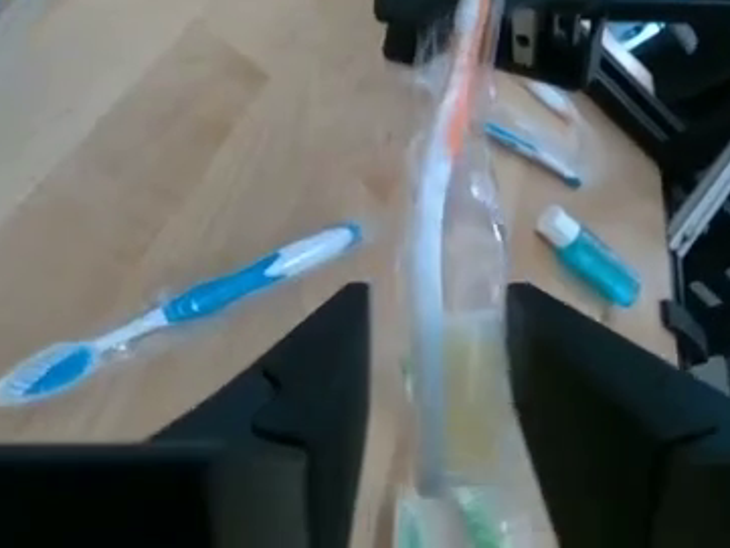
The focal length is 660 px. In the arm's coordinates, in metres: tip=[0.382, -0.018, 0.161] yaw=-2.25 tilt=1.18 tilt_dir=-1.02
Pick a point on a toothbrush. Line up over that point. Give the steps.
Toothbrush: at (61, 364)
Spot straight below the gripper: (435, 304)
Gap right in the picture ≈ -0.025 m
Gap up in the picture ≈ 0.037 m (as if seen from straight overhead; perspective puts the point's pixel below the landing spot)
Picture right, in the arm's axes = (cos(yaw), sin(yaw)) = (cos(-2.25), sin(-2.25)) = (-0.628, -0.778)
Picture up, in the arm's axes = (-sin(yaw), cos(yaw)) = (0.778, -0.628)
Move = gap right · picture right + gap up · picture up = -0.025 · (-0.628, -0.778) + 0.037 · (0.778, -0.628) = (0.044, -0.004) m
New position = tip + move = (0.382, -0.018) + (0.044, -0.004) = (0.426, -0.022) m
Distance to move = √(0.044² + (-0.004)²) = 0.044 m
Lined up before the move (within 0.02 m)? 0.044 ≥ 0.02, so no
